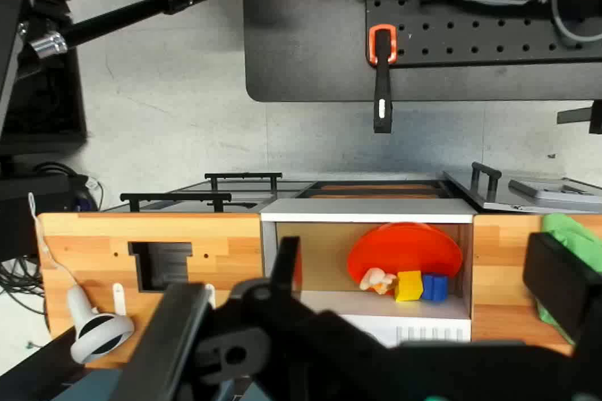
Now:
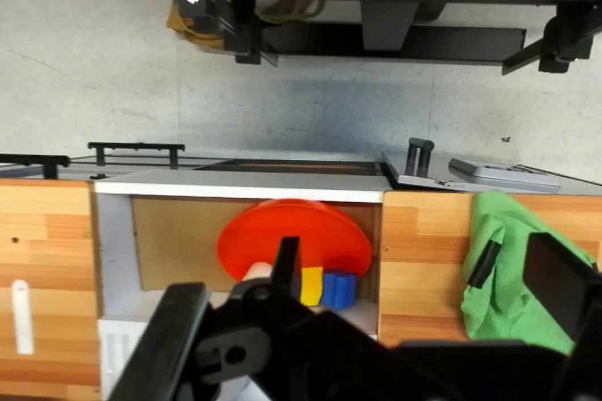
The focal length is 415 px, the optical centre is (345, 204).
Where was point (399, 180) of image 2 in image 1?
[484, 206]
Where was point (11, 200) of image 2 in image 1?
[204, 228]
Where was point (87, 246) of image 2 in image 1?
[257, 259]
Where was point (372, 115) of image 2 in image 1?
[432, 140]
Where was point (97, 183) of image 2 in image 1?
[262, 214]
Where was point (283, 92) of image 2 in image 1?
[355, 123]
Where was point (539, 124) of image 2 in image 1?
[580, 142]
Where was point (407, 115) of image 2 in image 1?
[463, 138]
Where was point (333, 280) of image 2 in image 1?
[432, 280]
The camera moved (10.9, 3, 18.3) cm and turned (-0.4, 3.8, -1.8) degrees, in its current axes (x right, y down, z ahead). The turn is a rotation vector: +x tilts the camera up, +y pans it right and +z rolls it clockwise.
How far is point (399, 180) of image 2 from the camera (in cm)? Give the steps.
Same point in image 1: (484, 206)
Lens distortion: small
Without the rotation = (484, 206) rotated by (0.4, -3.8, 1.8) degrees = (454, 207)
Disparity in x = 454 - 399 = 55 px
Pixels from centre = 454 - 345 = 109 px
Depth = (focal length * move right - pixels from centre * move ahead) / disparity = (415 * 10.9 - 109 * 18.3) / 55 = (4523.5 - 1994.7) / 55 = 2528.8 / 55 = 46.0 cm
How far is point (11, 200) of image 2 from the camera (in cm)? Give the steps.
Same point in image 1: (204, 228)
Lens distortion: small
Without the rotation = (204, 228) rotated by (0.4, -3.8, 1.8) degrees = (172, 221)
Disparity in x = 172 - 11 = 161 px
Pixels from centre = 172 - 345 = -173 px
Depth = (focal length * move right - pixels from centre * move ahead) / disparity = (415 * 10.9 - (-173) * 18.3) / 161 = (4523.5 - (-3165.9)) / 161 = 7689.4 / 161 = 47.8 cm
